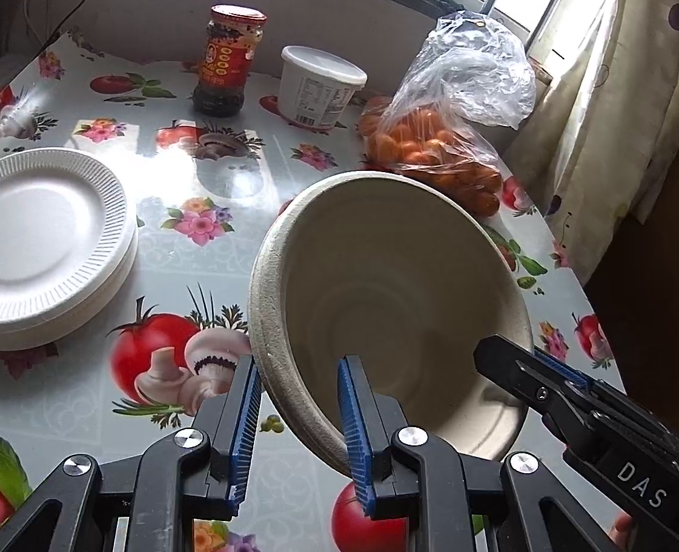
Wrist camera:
<question>Which of the white tub at pixel (320, 85) or the red-lidded jar at pixel (232, 59) is the shorter distance from the camera?</question>
<answer>red-lidded jar</answer>
<question>Which of point (235, 342) or point (437, 53) is the shorter distance from the camera?</question>
<answer>point (235, 342)</answer>
<question>Which of point (263, 169) or point (200, 241) is the shorter distance from the camera?</question>
<answer>point (200, 241)</answer>
